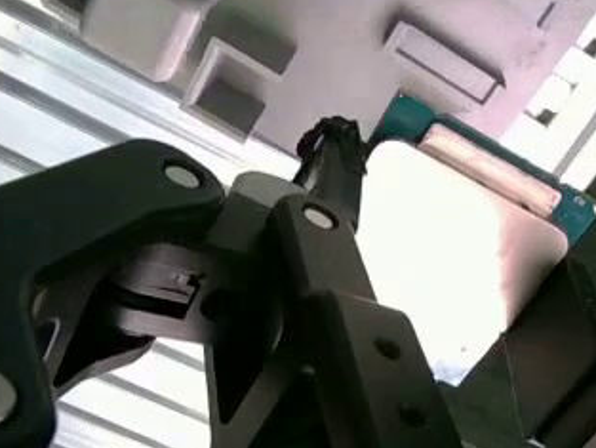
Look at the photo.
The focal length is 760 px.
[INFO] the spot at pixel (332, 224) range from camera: 4.5 in.
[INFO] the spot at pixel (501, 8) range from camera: 13.2 in.
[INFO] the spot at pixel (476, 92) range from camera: 13.7 in.
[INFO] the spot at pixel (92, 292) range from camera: 4.2 in.
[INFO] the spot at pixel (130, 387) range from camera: 19.4 in.
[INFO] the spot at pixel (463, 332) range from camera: 6.1 in.
